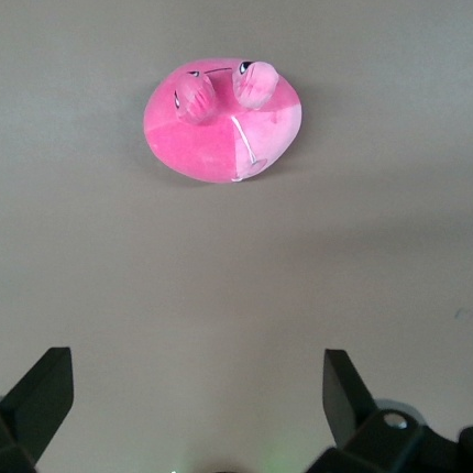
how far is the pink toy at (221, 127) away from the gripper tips 13.1 inches in a straight line.
